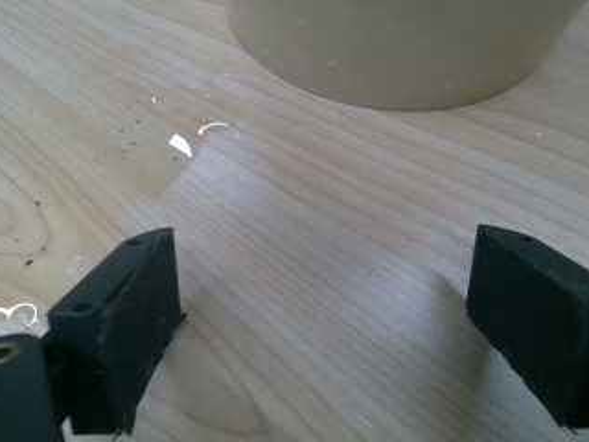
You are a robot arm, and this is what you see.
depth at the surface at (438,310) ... 4.1 inches.
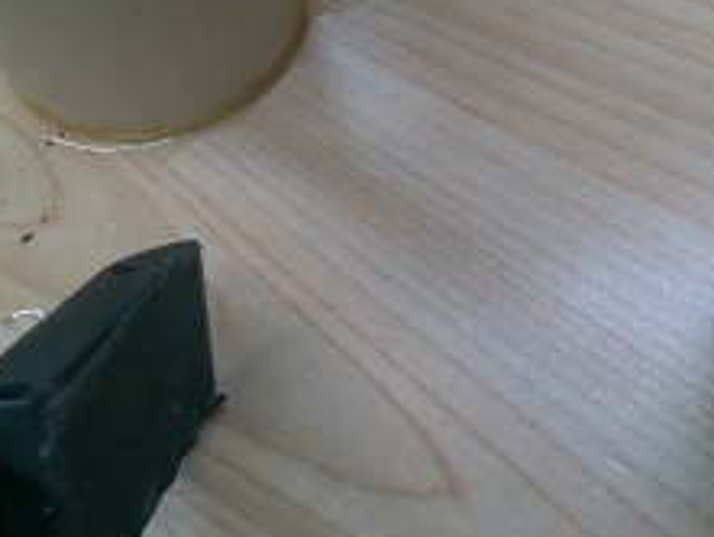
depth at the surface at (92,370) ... 2.5 inches.
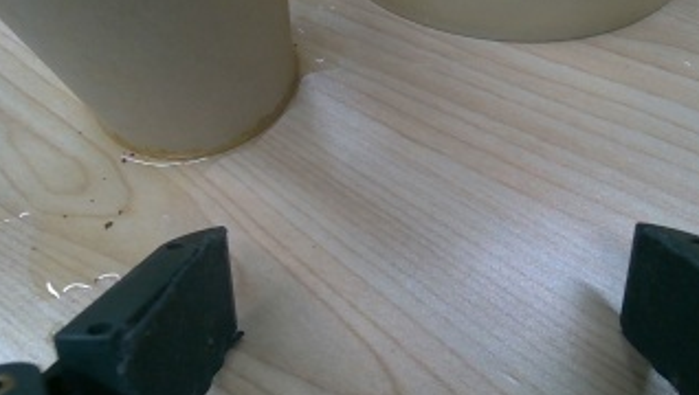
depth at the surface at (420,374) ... 3.7 inches.
